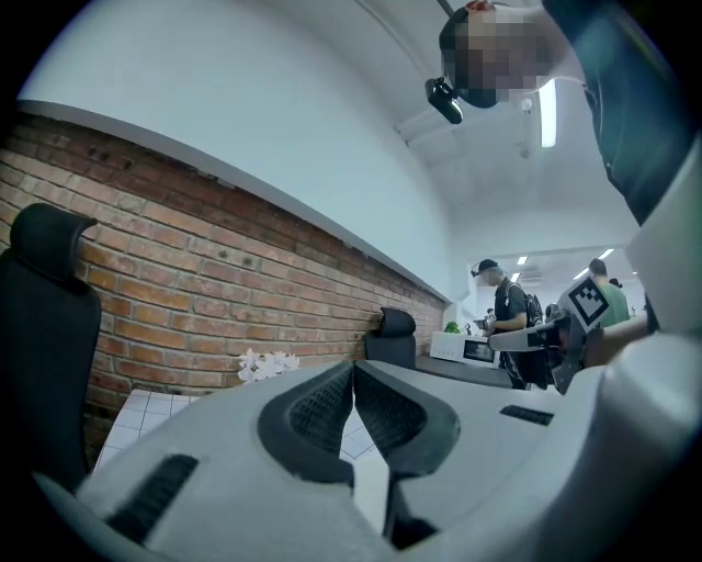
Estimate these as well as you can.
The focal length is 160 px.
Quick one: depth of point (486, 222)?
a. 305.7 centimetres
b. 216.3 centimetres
b
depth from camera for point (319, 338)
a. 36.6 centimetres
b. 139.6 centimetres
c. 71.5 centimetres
c
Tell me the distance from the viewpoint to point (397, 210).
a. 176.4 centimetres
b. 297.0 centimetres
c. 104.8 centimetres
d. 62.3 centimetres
c
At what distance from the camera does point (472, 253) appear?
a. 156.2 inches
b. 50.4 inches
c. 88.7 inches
c
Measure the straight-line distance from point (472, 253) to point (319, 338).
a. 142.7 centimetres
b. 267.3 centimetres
b
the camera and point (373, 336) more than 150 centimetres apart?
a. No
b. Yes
a
